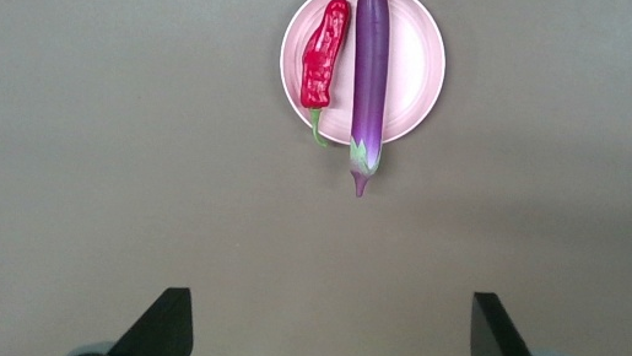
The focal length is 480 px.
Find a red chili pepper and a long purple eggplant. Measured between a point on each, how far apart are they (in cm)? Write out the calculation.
Red chili pepper: at (318, 58), depth: about 56.4 cm
Long purple eggplant: at (373, 3), depth: about 53.3 cm
Offset in the image plane: about 8.6 cm
Depth offset = 56.4 - 53.3 = 3.1 cm
Straight-line distance = sqrt(offset in the image plane^2 + depth offset^2) = sqrt(8.6^2 + 3.1^2) = 9.1 cm
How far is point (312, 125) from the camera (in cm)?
58.3
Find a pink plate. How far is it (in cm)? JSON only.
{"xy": [416, 58], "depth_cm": 58.1}
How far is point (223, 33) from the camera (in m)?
0.597
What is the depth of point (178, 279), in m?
0.660
